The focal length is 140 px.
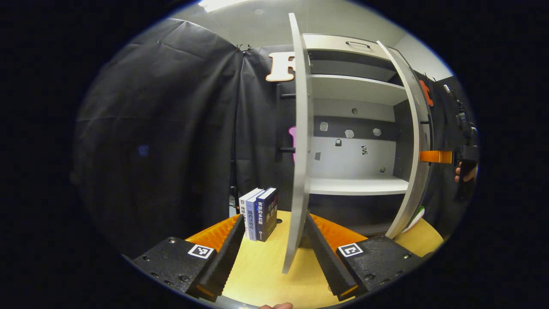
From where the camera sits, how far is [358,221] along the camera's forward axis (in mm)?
448

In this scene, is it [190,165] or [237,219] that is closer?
[237,219]

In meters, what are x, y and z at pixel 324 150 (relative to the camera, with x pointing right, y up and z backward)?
(0.248, 0.034, -0.646)

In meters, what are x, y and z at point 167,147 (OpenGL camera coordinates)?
(-0.436, 0.044, -0.437)

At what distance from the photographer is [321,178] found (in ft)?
1.848

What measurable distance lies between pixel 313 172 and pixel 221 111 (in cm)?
61.2

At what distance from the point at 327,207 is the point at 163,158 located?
807mm

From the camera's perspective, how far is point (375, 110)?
53.8 cm

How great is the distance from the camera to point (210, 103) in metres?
0.597

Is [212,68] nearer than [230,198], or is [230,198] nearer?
[212,68]

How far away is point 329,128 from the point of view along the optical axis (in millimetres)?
627

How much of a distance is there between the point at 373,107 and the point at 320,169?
0.487m

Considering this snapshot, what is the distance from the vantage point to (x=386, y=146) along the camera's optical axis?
0.536 metres

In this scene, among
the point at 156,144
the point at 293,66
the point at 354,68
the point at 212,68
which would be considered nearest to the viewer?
the point at 156,144

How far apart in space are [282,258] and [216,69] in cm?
106.6

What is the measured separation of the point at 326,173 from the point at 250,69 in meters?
0.883

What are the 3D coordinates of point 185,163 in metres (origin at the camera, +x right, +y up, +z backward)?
(-0.401, -0.033, -0.525)

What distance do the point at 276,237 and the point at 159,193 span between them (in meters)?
0.574

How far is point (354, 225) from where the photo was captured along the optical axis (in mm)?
421

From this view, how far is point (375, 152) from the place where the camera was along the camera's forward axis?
0.561 metres

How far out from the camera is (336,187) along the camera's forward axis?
42.5 cm

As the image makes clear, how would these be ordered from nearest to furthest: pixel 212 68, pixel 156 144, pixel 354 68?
1. pixel 156 144
2. pixel 354 68
3. pixel 212 68

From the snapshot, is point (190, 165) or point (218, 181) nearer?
point (190, 165)
